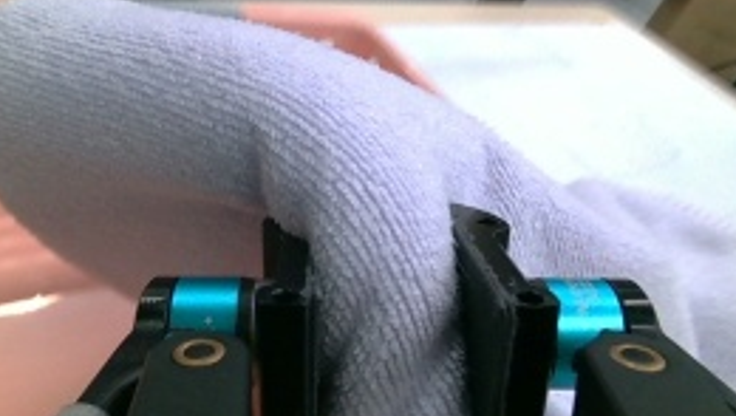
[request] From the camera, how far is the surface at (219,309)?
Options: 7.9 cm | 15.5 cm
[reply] 7.9 cm
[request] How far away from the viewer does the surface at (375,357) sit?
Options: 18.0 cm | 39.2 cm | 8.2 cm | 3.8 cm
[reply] 8.2 cm
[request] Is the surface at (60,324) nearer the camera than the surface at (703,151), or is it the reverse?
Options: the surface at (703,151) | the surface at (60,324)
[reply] the surface at (60,324)
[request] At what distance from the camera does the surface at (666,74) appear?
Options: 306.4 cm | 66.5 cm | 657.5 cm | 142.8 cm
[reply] 66.5 cm
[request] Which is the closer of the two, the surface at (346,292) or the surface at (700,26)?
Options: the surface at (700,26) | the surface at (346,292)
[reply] the surface at (346,292)
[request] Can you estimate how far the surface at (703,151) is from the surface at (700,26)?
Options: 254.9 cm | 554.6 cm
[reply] 254.9 cm
